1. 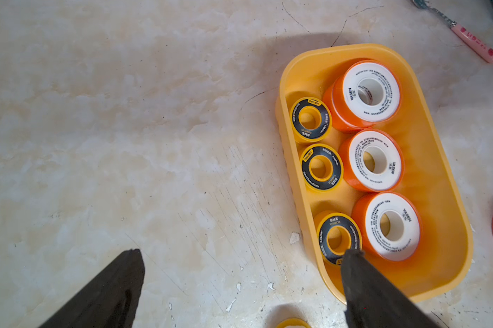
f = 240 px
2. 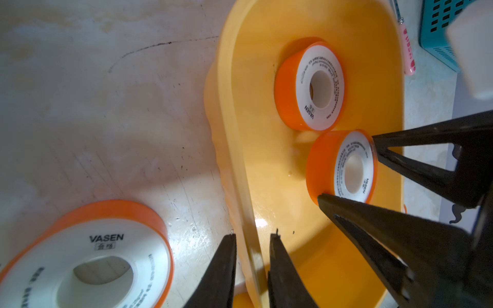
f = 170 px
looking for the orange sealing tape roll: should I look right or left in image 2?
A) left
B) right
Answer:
B
